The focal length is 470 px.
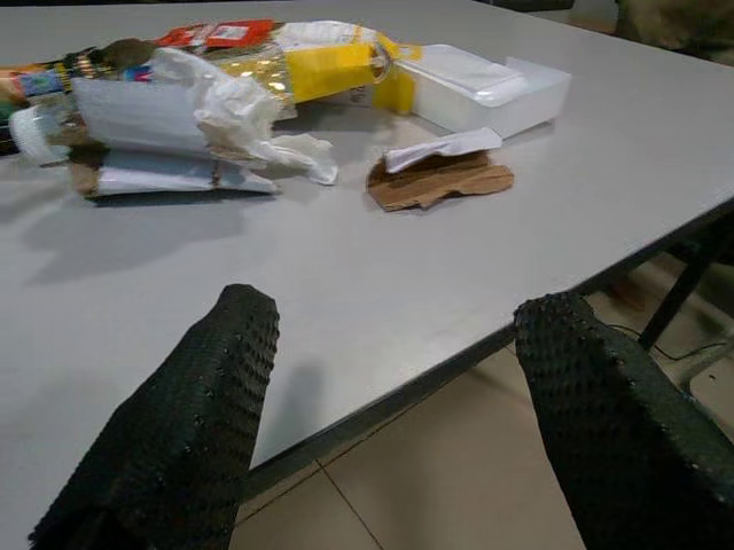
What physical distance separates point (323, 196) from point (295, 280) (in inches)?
2.94

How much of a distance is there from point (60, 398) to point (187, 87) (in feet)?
0.46

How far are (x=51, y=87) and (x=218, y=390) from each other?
0.892 ft

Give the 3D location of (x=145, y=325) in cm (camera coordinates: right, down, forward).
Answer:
(-8.4, 2.1, 17.7)

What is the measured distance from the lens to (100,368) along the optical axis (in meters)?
0.16

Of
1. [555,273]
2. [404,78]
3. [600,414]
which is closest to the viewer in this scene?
[600,414]

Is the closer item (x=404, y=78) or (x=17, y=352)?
(x=17, y=352)

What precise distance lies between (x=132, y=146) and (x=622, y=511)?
22.7 centimetres

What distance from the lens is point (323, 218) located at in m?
0.24

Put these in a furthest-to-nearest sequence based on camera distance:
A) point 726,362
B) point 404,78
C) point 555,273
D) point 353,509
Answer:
point 726,362, point 353,509, point 404,78, point 555,273

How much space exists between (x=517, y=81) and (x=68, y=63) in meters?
0.30

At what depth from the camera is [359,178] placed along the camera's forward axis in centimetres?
28.4

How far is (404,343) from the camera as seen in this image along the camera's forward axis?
18.3 cm

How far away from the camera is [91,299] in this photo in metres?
0.18

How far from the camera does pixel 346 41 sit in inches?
12.64

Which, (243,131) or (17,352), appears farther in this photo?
(243,131)

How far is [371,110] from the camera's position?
370 mm

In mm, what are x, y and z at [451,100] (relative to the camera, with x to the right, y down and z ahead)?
(63, -124, 336)

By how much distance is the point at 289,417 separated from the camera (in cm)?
15.4

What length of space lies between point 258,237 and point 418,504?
702 millimetres

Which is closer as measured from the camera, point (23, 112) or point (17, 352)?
point (17, 352)

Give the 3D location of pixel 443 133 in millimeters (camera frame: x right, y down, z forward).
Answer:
(59, -102, 346)

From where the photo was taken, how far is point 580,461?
74 mm
